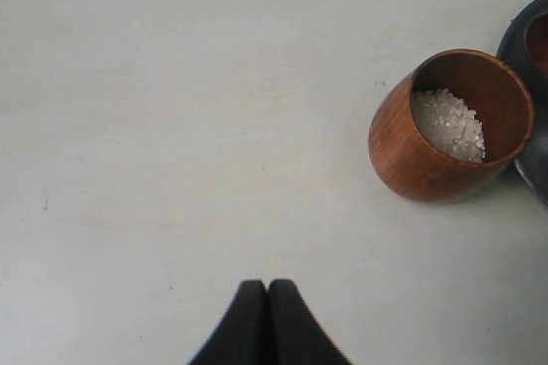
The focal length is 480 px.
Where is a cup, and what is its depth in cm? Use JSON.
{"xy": [424, 175], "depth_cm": 25.7}
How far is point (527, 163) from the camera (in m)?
0.31
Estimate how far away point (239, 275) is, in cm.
29.2
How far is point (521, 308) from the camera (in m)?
0.30
